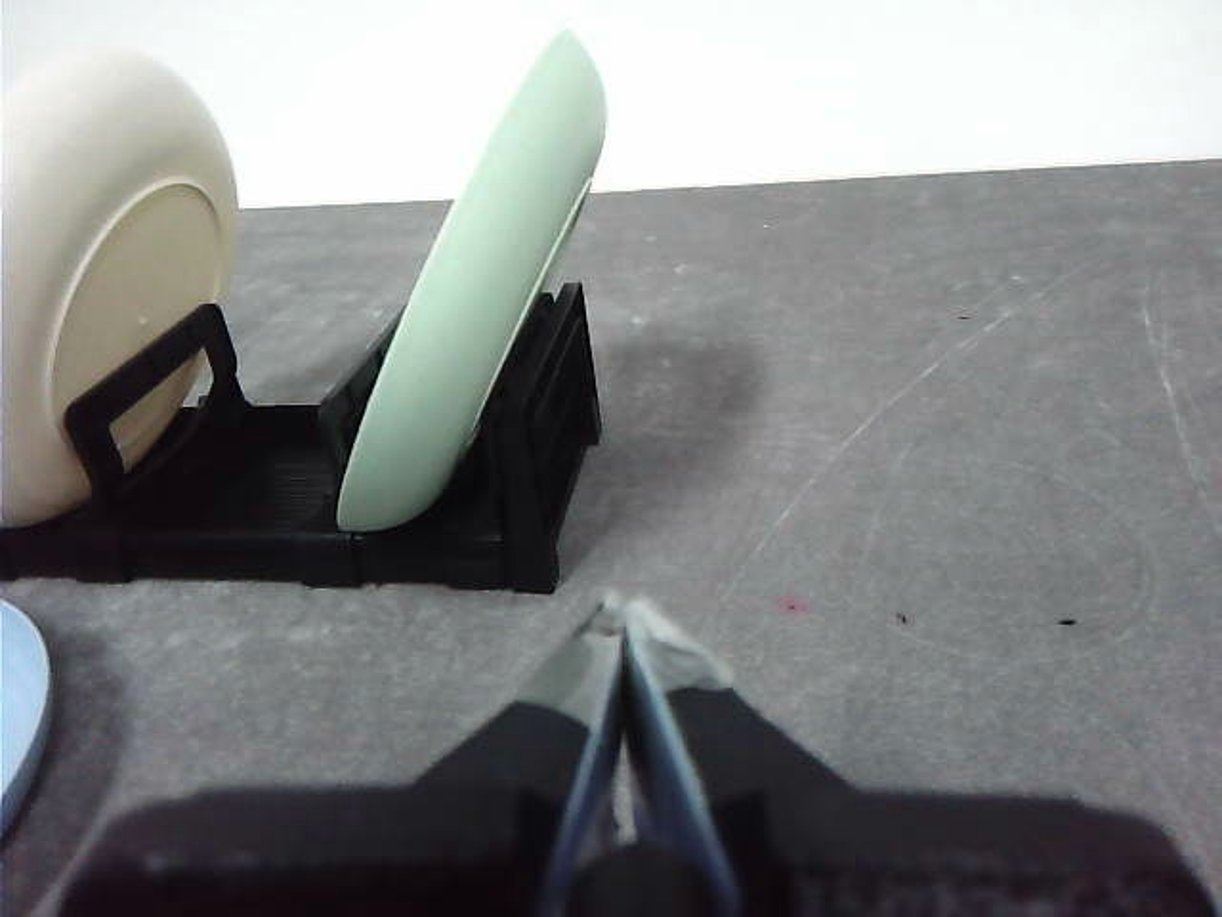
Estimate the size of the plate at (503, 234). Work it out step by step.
Real size ≈ 17.4 cm
Edge pixels: (364, 529), (587, 54)
Apparent size = sqrt((587 - 364)^2 + (529 - 54)^2) = 525 px
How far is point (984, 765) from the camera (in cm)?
24.3
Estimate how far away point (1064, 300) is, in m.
0.482
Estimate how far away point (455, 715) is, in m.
0.276
